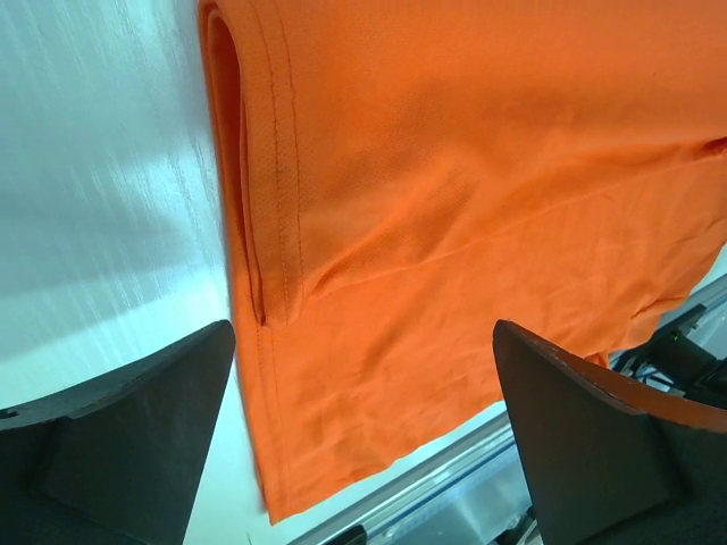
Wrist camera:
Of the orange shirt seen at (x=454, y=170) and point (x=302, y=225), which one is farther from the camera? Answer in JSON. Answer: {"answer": "orange shirt seen at (x=454, y=170)"}
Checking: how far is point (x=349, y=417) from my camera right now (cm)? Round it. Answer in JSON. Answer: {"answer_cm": 28}
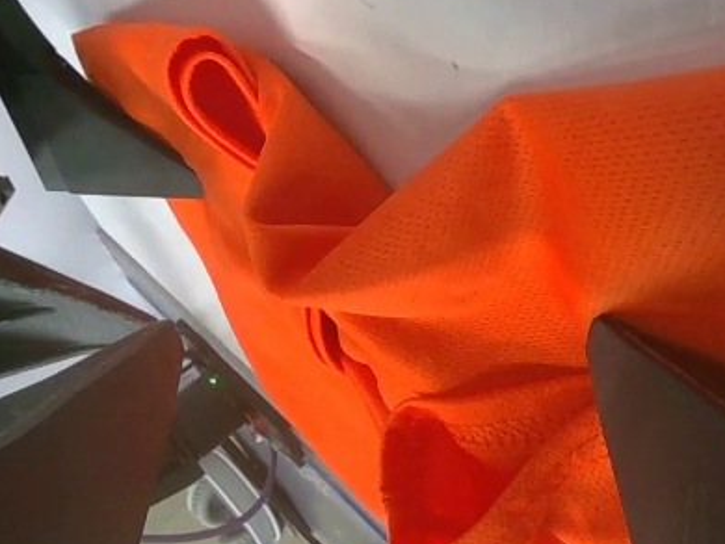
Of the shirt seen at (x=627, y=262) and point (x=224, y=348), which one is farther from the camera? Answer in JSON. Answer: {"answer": "point (x=224, y=348)"}
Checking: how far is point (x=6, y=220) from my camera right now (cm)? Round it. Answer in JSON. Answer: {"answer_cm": 81}
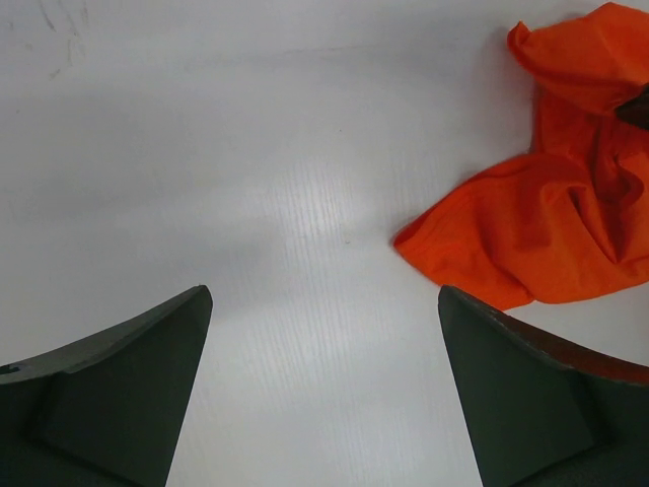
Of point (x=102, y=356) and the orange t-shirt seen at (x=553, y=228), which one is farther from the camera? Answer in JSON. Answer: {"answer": "orange t-shirt seen at (x=553, y=228)"}
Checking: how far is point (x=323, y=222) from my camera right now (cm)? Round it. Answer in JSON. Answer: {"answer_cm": 29}
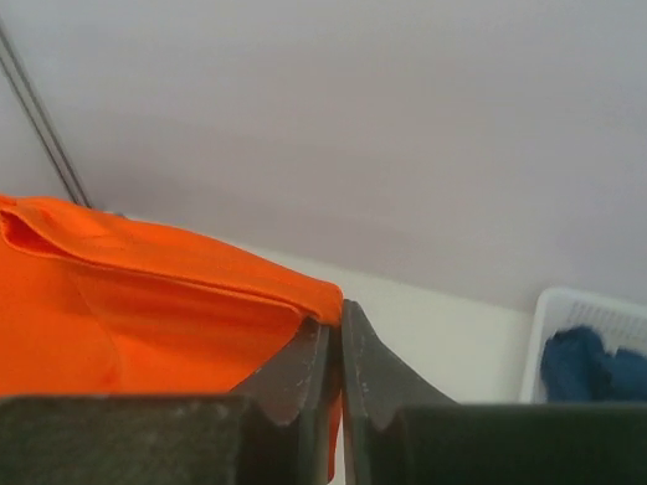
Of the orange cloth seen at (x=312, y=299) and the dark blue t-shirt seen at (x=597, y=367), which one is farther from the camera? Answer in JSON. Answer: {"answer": "dark blue t-shirt"}
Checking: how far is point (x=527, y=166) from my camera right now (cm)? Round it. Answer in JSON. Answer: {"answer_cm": 64}
